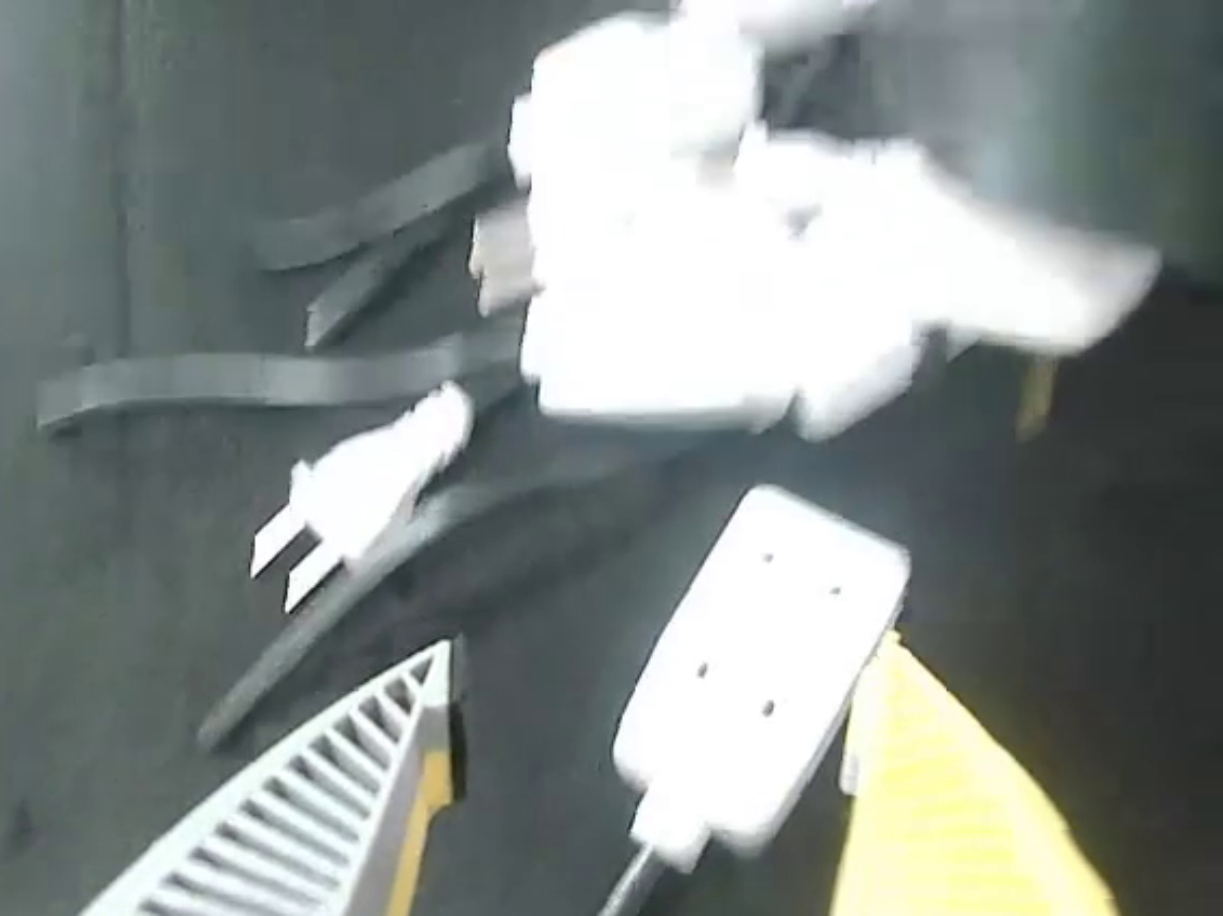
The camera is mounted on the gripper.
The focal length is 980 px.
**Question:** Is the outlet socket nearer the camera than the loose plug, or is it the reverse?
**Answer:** outlet socket

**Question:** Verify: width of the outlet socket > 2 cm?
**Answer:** Yes

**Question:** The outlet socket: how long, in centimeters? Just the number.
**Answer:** 6.5

